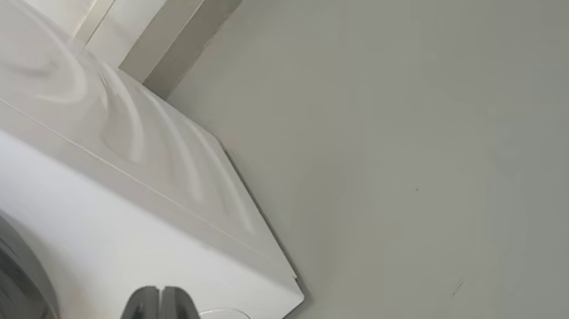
Estimate the distance from the camera to point (223, 12). I need it in inches. A rough figure will do.
=> 42
Which is the closer of the two, point (69, 174) or point (467, 199)?
=> point (69, 174)
Estimate the real-world distance between point (320, 263) and point (467, 199). I need it in inches. A rough figure will do.
=> 7
Find the real distance, not the image one, between point (194, 128) and point (223, 12). I need it in inches. A rough figure will do.
=> 15
